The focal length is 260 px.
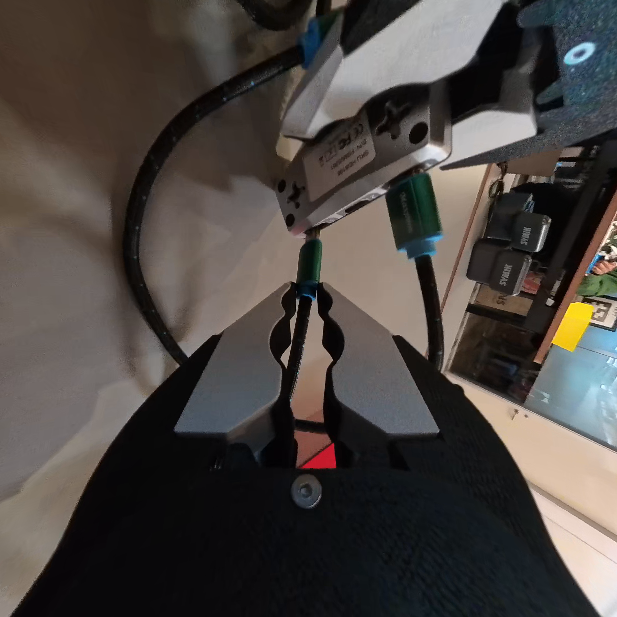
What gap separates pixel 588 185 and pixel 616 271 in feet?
2.29

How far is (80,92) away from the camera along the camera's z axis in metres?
0.10

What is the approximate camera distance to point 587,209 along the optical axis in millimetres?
1193

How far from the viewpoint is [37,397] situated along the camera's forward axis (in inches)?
4.71

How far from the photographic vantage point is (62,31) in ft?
0.29

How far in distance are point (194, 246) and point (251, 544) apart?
0.444 feet

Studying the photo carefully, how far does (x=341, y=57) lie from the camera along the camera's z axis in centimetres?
8.6

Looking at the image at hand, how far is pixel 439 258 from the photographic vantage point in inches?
15.41

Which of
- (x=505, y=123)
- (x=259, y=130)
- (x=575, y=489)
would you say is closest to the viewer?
(x=505, y=123)

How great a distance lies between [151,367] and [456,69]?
0.19 m

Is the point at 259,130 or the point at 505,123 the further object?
the point at 259,130

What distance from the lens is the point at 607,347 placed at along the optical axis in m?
2.74

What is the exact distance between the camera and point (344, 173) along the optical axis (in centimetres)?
11.7

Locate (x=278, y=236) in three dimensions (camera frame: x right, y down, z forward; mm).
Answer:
(-21, -49, 181)

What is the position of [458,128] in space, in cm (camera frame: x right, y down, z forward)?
(6.0, -7.2, 10.5)

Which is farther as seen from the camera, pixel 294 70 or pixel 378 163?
pixel 294 70

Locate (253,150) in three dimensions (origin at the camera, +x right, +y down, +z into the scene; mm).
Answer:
(-31, -89, 148)

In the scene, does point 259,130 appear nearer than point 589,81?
No

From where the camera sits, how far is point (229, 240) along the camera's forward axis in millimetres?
157

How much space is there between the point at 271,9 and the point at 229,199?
0.09 meters

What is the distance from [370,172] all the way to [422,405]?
8.9cm

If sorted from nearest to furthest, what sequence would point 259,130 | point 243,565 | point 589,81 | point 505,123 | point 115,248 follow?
1. point 243,565
2. point 589,81
3. point 505,123
4. point 115,248
5. point 259,130

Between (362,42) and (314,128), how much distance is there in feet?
0.14
